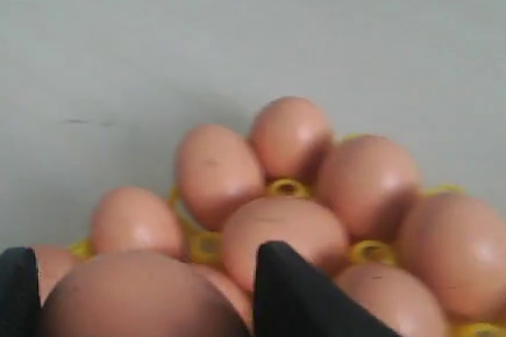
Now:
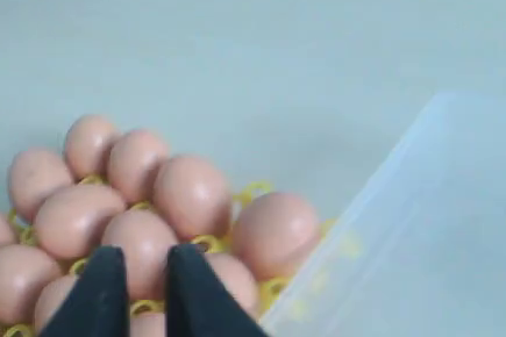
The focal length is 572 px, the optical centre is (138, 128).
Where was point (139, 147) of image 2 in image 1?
[376, 164]
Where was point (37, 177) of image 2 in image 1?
[220, 170]
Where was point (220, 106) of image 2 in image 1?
[450, 102]
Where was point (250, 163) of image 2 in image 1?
[498, 195]
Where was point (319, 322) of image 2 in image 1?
out of view
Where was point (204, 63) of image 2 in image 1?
[426, 36]
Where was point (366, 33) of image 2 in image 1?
out of view
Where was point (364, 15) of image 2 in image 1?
out of view
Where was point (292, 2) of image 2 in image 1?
out of view
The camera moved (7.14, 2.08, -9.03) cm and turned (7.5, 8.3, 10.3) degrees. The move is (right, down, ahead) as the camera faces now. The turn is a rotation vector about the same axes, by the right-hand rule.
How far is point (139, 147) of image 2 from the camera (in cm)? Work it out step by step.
Same point in image 1: (376, 164)
Lens distortion: small
Corrected for the turn = (376, 164) rotated by (-7.5, -8.3, -10.3) degrees = (295, 202)
Shift in x = 295 − 139 = 156 px
Pixels from centre = 295 − 138 = 157 px
Depth = (focal length × move right − pixels from centre × move ahead) / shift = (572 × 7.14 − 157 × (-9.03)) / 156 = (4084.08 − (-1417.71)) / 156 = 5501.79 / 156 = 35.3 cm
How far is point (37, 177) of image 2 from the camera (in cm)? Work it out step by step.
Same point in image 1: (220, 170)
Lens distortion: small
Corrected for the turn = (220, 170) rotated by (-7.5, -8.3, -10.3) degrees = (151, 237)
Shift in x = 151 − 37 = 114 px
Pixels from centre = 151 − 138 = 13 px
Depth = (focal length × move right − pixels from centre × move ahead) / shift = (572 × 7.14 − 13 × (-9.03)) / 114 = (4084.08 − (-117.39)) / 114 = 4201.47 / 114 = 36.9 cm
